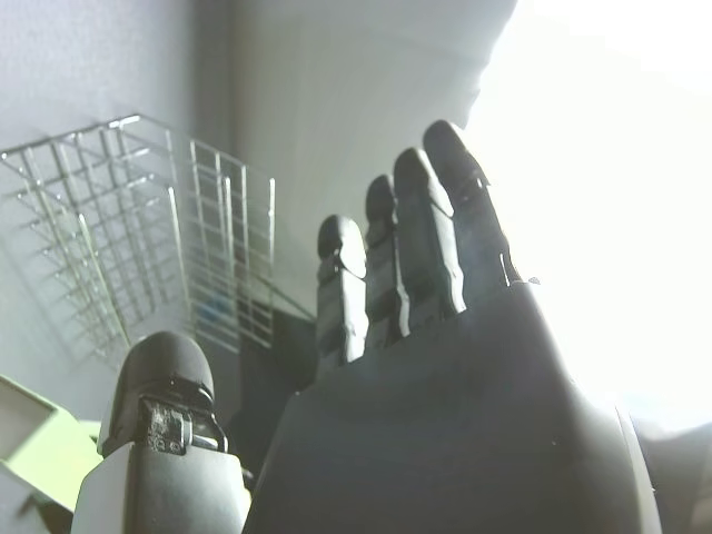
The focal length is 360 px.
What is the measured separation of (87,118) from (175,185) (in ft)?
0.343

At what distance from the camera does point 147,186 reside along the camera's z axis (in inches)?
14.16

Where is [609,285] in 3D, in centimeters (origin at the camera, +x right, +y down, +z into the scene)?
(30.6, 1.1, 47.5)

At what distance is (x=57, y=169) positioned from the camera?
284 mm

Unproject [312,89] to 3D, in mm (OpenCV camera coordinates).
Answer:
(-72, -209, 403)

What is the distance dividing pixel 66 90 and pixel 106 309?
0.222m

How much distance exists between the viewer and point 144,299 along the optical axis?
1.414 feet

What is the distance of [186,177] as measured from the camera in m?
0.395

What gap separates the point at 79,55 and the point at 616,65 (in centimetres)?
44.7

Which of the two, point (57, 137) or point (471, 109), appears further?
point (471, 109)

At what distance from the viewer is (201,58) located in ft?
1.168

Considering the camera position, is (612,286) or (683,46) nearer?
(683,46)

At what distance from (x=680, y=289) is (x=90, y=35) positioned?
0.657 m

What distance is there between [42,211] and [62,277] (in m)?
0.070

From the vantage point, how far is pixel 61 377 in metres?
0.386

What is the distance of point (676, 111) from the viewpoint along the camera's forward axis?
332 millimetres

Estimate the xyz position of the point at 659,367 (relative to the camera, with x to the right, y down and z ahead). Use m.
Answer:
(0.430, 0.138, 0.544)

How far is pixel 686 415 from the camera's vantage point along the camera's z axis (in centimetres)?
58.8

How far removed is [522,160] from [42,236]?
0.464m

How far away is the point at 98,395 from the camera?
0.449m
